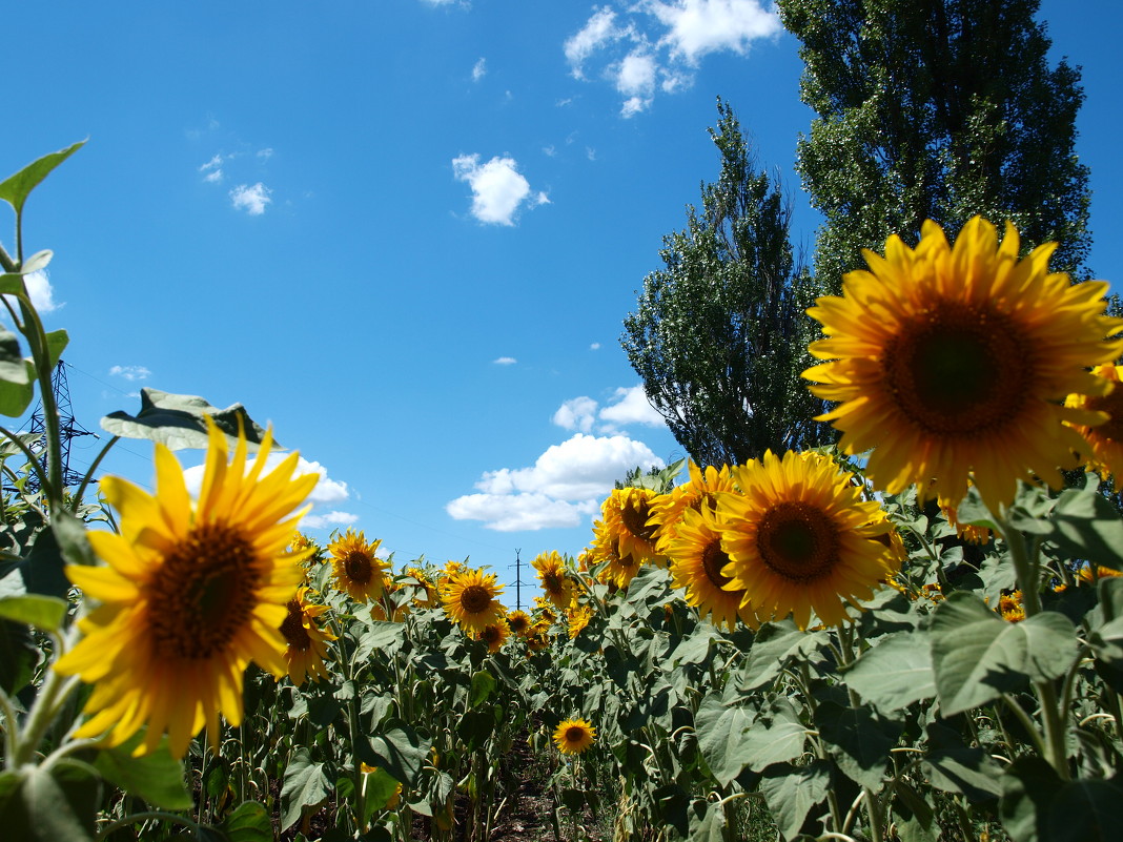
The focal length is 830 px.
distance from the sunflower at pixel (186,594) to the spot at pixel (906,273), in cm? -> 51.5 cm
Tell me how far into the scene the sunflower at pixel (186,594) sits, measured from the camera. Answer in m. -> 0.509 m
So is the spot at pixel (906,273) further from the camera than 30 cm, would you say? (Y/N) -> Y
